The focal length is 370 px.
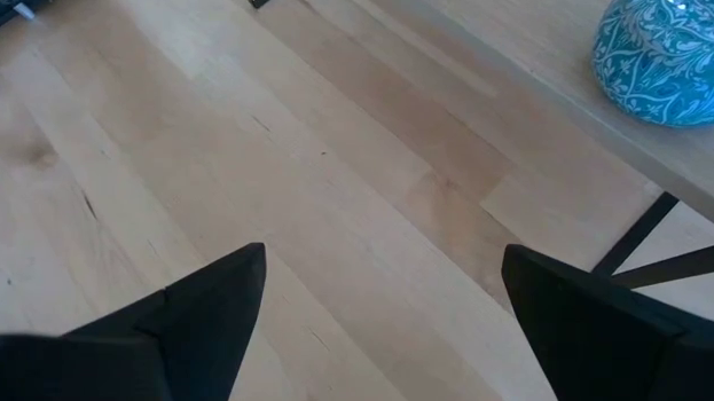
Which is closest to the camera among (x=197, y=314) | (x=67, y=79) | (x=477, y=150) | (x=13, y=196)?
(x=197, y=314)

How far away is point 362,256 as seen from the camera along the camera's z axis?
293 millimetres

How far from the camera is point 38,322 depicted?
0.997 ft

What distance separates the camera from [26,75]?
400 mm

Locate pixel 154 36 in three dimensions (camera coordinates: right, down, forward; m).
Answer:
(-0.220, -0.178, 0.398)

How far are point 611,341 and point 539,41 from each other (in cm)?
14.2

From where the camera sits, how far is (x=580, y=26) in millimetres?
166

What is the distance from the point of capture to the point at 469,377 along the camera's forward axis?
0.26 metres

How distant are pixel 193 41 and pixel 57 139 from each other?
0.546ft

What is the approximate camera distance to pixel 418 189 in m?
0.31

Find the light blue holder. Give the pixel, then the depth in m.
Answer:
(665, 55), 0.117 m

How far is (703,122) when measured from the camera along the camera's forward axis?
0.13 m

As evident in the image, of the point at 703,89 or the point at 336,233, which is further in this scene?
the point at 336,233

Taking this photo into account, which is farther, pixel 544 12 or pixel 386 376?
pixel 386 376

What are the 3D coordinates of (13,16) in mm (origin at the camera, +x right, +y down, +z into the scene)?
(-402, -215, 428)

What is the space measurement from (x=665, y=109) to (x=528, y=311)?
0.312 feet

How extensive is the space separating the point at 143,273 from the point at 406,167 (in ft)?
0.78

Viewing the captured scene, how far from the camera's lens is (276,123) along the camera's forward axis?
34.4 centimetres
